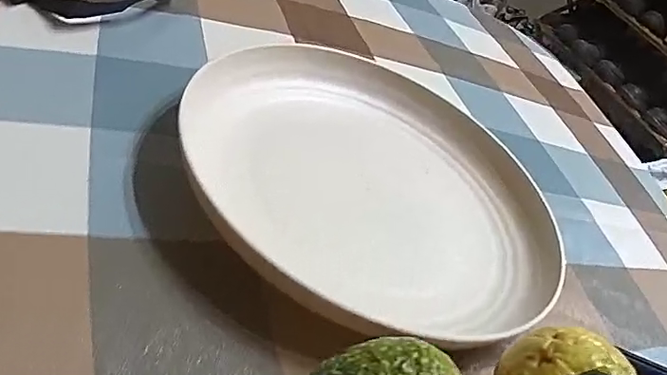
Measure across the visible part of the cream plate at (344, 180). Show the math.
True size ≈ 19.1 cm
Edge pixels: (184, 91), (554, 305)
Size in the image = √((554 − 184)² + (305 − 91)²) = 427 px
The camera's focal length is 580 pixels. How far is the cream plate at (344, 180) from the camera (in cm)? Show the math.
Depth = focal length × true size / size in the image = 580 × 19.1 / 427 = 25.9 cm
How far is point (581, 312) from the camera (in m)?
0.310
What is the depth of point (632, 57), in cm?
163.9
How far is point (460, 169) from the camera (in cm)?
33.8
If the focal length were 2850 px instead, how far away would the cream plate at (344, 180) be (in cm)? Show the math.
Depth = focal length × true size / size in the image = 2850 × 19.1 / 427 = 127.5 cm
